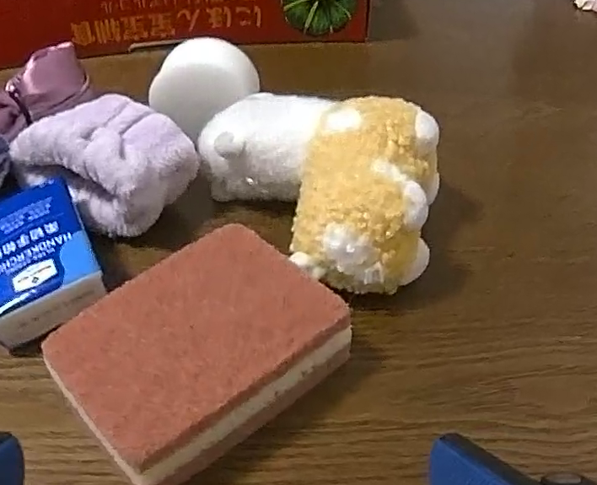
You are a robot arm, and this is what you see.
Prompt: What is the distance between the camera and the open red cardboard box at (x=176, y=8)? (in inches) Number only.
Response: 18.1

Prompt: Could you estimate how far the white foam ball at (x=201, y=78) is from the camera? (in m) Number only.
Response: 0.337

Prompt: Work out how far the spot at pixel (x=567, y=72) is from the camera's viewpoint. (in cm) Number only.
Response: 46.0

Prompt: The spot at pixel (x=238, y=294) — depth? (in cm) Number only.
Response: 23.3

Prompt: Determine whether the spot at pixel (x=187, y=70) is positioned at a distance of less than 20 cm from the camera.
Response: No

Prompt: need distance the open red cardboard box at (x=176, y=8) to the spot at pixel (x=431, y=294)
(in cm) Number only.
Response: 31.4

